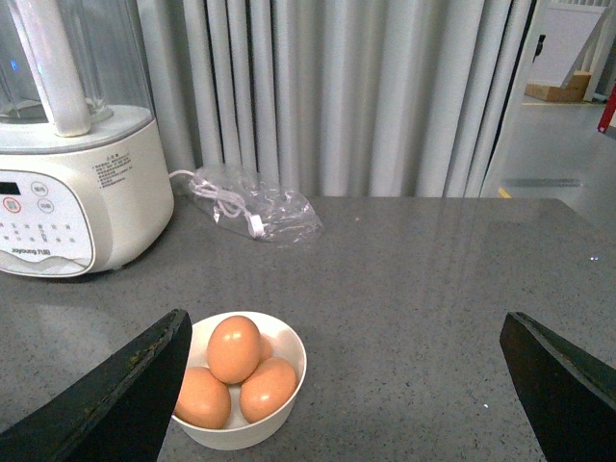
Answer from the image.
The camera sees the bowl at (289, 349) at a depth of 13 inches.
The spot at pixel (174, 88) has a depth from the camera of 23 inches.
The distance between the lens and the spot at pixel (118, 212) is 17 inches.
